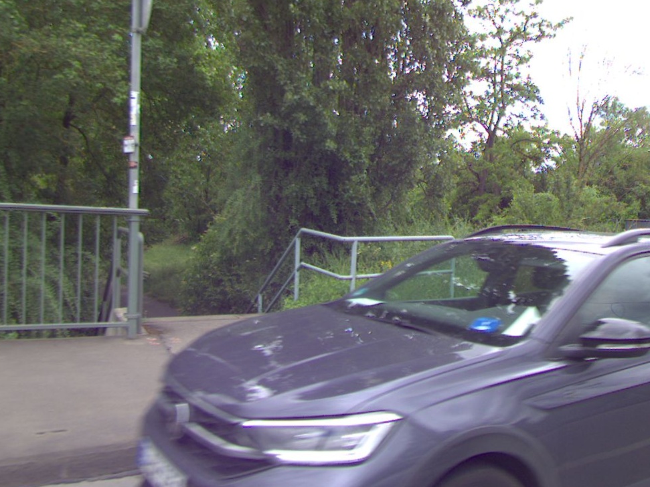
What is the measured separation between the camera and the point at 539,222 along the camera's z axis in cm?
1579

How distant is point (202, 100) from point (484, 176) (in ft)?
81.6

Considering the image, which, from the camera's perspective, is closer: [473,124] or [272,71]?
[272,71]

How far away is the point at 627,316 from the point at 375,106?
28.3 ft

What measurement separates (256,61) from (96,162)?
6.10 meters

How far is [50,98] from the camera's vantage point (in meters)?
9.76

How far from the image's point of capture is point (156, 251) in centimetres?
5625

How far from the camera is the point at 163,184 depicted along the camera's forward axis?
13.7 m

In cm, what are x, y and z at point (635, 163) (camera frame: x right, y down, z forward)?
(1441, -356, 2948)

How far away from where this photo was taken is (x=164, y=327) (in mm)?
6895

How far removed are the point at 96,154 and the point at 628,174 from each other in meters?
22.1

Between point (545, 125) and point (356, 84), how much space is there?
2237cm

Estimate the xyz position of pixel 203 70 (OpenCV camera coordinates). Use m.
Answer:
(-2.36, -3.26, 13.02)

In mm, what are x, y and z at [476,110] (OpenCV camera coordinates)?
(6464, -5433, 27456)

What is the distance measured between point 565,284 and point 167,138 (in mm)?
11326

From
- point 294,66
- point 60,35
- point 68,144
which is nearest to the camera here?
point 60,35

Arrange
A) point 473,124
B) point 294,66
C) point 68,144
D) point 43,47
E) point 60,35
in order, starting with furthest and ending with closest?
point 473,124, point 294,66, point 68,144, point 43,47, point 60,35

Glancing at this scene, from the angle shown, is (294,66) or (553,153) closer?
(294,66)

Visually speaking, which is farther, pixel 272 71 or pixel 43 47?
pixel 272 71

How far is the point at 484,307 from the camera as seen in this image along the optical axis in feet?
11.4

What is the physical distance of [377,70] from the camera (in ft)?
36.4

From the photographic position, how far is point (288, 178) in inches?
460

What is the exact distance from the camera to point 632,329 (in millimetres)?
2802
